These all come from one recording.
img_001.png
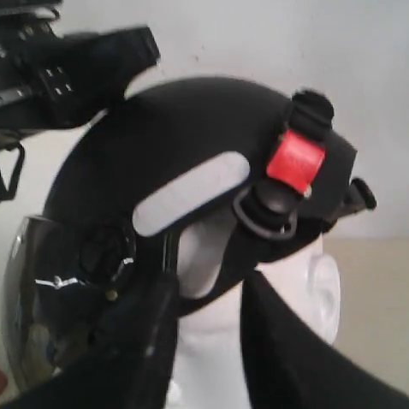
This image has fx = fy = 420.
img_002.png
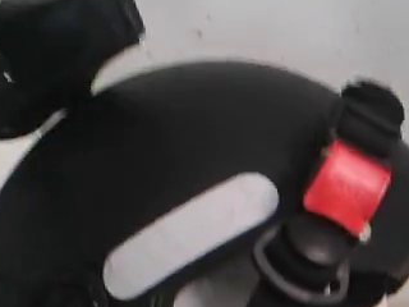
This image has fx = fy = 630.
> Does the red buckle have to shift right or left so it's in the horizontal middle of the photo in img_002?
left
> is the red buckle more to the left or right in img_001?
right
